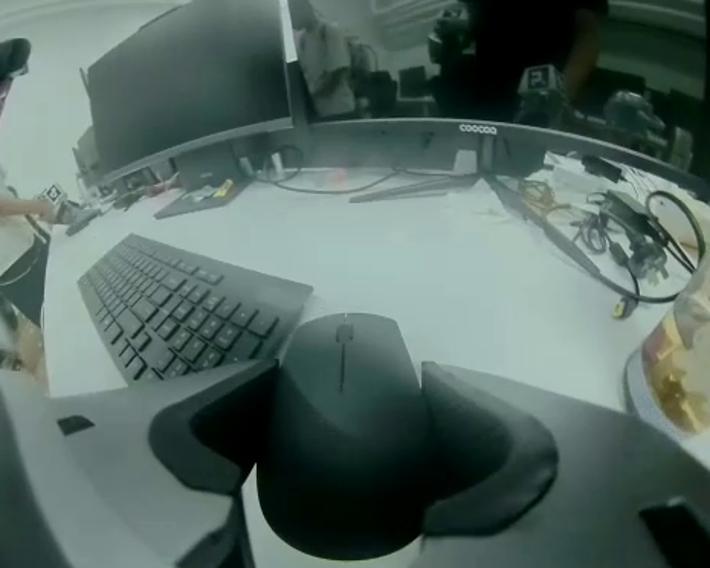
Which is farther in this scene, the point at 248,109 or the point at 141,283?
the point at 248,109

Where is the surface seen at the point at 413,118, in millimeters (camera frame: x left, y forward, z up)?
(-80, 255, 218)

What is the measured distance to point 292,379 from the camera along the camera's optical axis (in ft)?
0.357

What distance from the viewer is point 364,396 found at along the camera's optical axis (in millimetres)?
102

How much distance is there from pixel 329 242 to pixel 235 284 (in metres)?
0.120

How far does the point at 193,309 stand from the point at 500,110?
1.197ft

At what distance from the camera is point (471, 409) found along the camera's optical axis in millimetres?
71

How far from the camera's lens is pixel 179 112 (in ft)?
1.043

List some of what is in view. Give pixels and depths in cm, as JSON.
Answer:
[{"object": "mouse", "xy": [342, 446], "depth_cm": 8.3}]

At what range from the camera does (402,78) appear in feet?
0.733

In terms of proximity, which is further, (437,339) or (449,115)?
(449,115)

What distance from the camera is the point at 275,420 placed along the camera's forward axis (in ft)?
0.319

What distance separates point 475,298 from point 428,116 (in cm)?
23.4

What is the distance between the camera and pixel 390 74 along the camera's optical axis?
0.227 meters

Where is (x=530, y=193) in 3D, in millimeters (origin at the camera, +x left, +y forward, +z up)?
(-265, 279, 127)

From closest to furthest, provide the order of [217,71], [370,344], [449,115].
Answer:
[370,344] < [449,115] < [217,71]

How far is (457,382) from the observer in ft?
0.280

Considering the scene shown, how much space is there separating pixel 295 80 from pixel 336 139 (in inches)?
5.74
